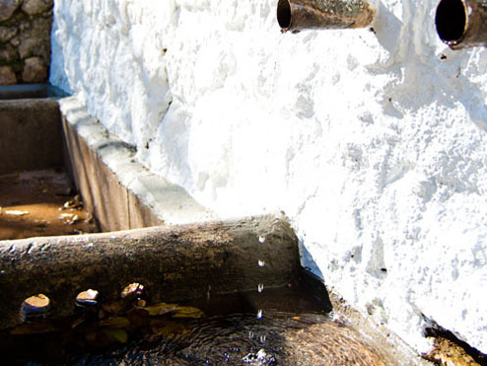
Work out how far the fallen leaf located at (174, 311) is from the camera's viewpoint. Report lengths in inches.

It's about 50.9 inches away.

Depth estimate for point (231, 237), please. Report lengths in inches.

About 52.7 inches from the camera.

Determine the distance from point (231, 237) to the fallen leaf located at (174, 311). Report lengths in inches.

Straight line: 5.5 inches.

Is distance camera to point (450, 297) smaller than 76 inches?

Yep

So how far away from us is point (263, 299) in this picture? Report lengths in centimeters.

Roughly 132.3 centimeters from the viewpoint.

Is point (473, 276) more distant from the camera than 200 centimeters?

Nope

